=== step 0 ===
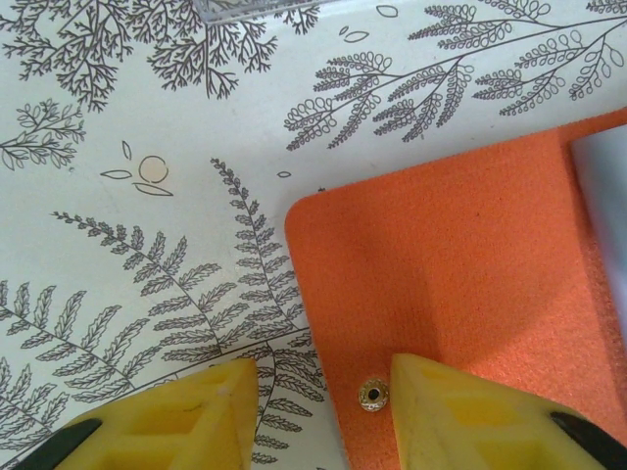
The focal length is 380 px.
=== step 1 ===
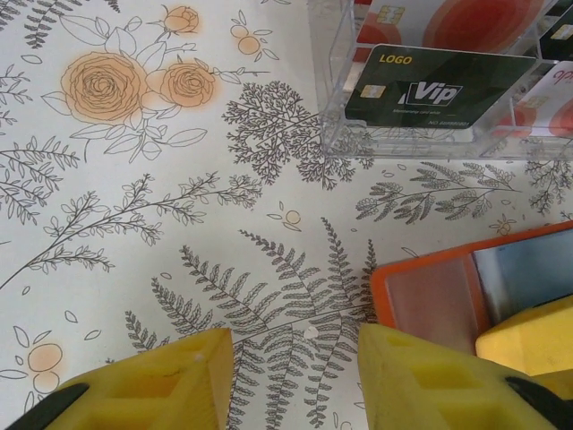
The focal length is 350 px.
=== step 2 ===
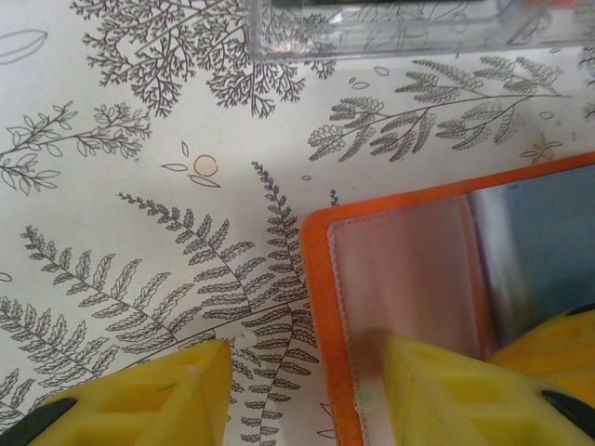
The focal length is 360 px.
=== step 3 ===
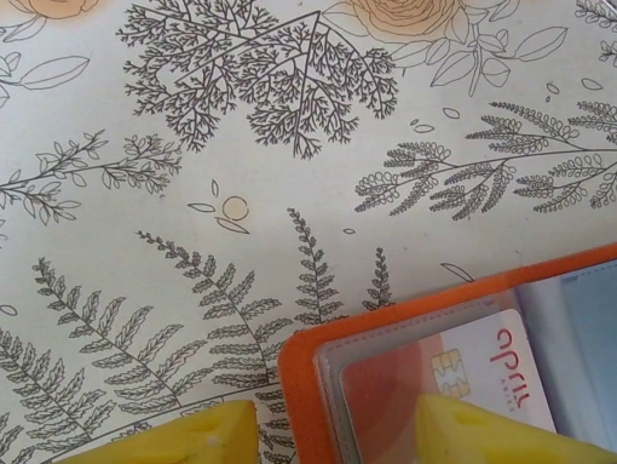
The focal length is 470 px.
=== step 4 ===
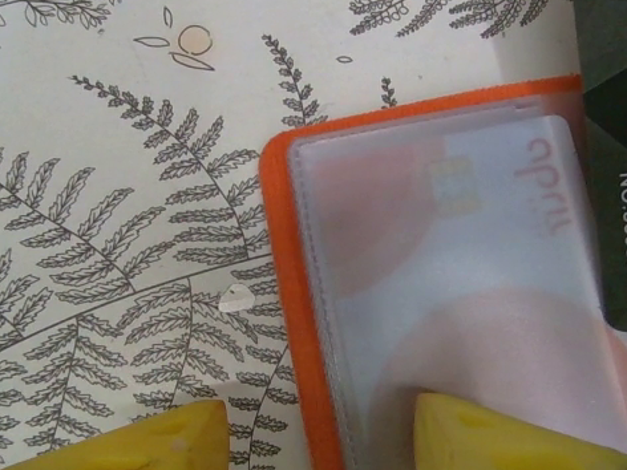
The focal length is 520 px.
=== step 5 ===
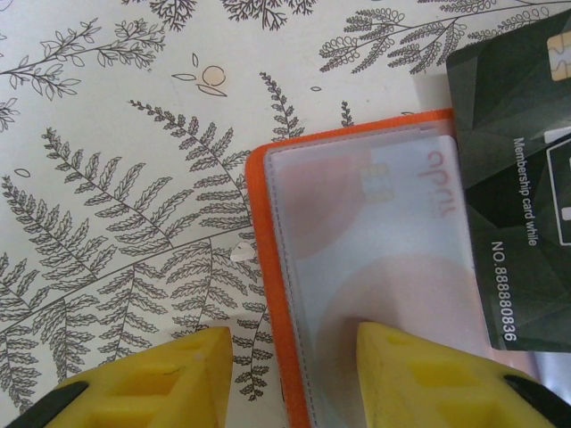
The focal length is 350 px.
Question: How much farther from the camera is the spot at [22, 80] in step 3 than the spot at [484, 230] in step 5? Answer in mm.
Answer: 46

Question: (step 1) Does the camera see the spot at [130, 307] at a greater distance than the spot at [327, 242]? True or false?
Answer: false

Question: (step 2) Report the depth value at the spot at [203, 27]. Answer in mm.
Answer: 121

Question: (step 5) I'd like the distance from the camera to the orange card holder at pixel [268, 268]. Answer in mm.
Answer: 103

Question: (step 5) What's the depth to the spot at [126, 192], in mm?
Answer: 108

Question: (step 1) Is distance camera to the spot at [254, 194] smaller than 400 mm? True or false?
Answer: true

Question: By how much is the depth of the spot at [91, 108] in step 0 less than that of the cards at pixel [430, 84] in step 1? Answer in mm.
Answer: 76

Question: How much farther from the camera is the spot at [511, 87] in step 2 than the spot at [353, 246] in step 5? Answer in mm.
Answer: 39

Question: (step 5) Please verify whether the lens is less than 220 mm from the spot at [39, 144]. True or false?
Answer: true

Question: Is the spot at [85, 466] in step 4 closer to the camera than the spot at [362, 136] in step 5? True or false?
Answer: true

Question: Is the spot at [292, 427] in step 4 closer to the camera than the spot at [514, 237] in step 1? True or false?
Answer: true

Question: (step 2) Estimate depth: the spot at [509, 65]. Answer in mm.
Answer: 141

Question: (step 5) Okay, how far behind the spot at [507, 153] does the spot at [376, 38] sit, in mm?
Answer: 22

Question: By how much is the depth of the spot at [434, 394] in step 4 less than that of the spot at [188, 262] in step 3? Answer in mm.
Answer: 46

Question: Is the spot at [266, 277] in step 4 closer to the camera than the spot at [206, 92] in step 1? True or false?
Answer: true

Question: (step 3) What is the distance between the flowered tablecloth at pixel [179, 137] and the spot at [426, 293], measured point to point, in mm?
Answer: 86

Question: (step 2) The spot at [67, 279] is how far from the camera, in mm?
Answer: 110

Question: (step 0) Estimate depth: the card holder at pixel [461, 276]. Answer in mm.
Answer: 92

